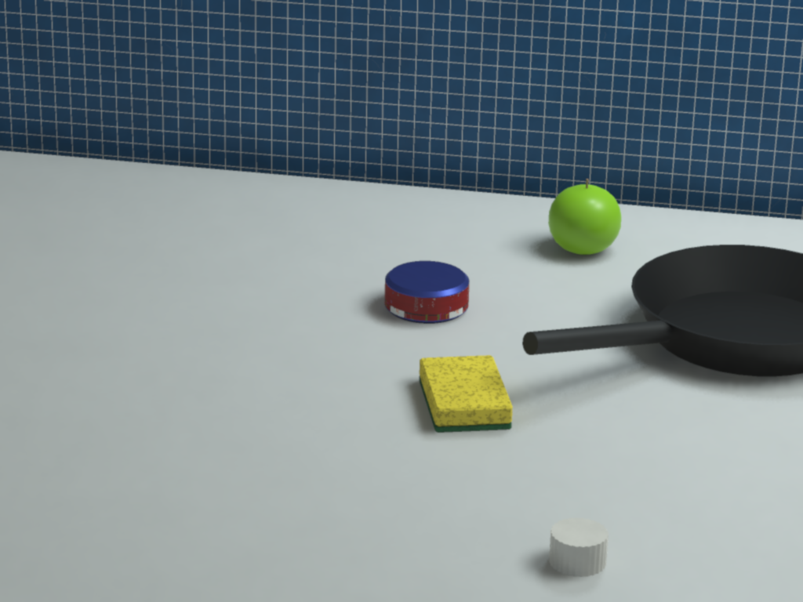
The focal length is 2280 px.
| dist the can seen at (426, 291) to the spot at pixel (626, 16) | 0.46 meters |
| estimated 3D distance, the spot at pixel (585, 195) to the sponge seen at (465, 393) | 0.40 meters |
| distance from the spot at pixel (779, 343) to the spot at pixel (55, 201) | 0.85 meters |
